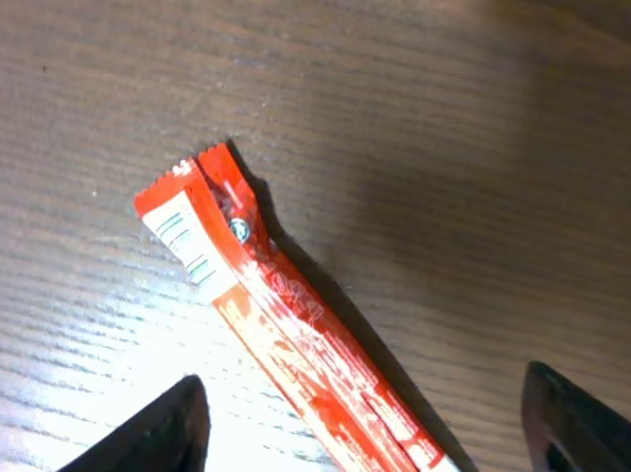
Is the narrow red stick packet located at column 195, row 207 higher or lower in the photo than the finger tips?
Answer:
higher
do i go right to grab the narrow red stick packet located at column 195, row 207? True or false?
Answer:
false
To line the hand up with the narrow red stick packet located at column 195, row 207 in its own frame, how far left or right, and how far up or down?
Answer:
left by 5 centimeters, then up by 2 centimeters
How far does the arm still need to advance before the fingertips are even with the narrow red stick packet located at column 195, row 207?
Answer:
~6 centimeters
